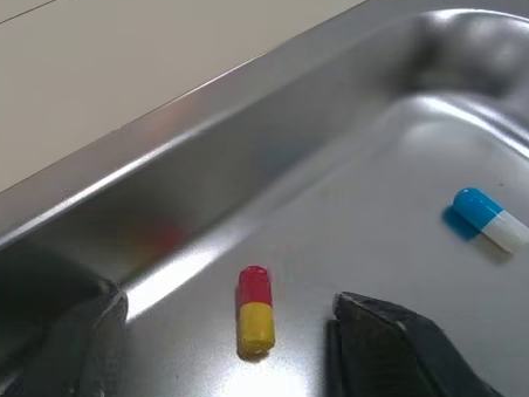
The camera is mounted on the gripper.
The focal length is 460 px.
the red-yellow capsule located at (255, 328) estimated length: 21 mm
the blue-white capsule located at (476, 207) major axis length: 21 mm
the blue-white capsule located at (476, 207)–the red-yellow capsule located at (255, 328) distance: 67 mm
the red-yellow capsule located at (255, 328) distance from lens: 100 mm
